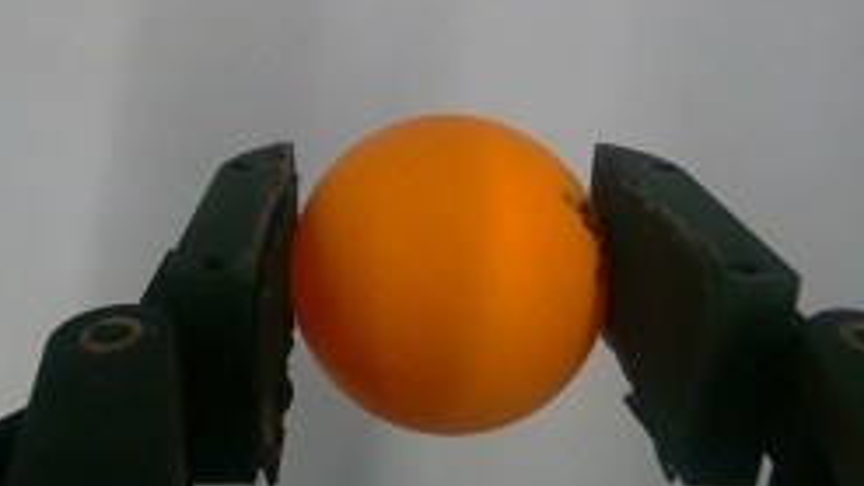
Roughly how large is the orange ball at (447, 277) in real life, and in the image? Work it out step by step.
Actual size ≈ 3.4 cm
Endpoints: (447, 117), (447, 431)
Size in the image = 431 - 117 = 314 px
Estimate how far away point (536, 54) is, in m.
0.247
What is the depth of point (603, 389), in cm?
23.0
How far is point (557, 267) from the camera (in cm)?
7.5
